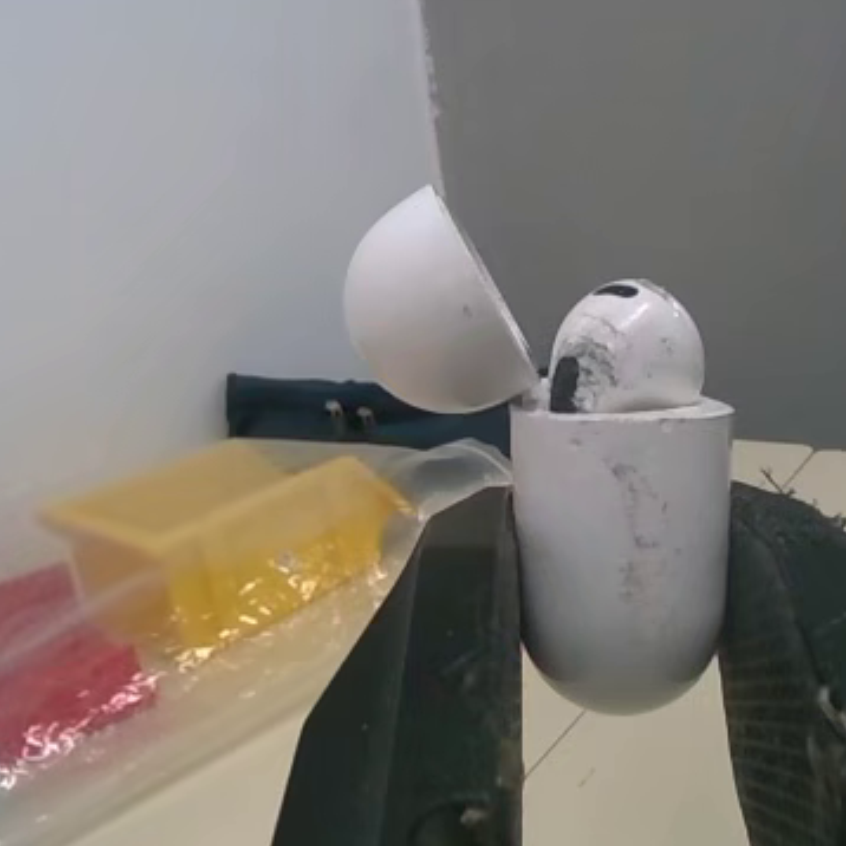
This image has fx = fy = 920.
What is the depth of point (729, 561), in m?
0.086
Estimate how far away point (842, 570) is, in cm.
7.6
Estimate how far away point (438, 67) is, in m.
0.917
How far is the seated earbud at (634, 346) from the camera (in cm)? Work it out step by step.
Real span ~ 1.4 cm
Edge pixels: (554, 346), (703, 346)
Apparent span = 703 - 554 = 149 px
Distance from the camera = focal length * real span / apparent span = 920 * 1.4 / 149 = 8.6 cm
